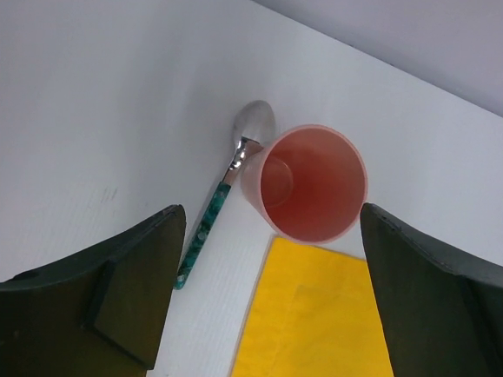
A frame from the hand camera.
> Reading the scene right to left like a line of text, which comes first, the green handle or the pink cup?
the pink cup
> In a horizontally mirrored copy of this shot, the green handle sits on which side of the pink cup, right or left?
right
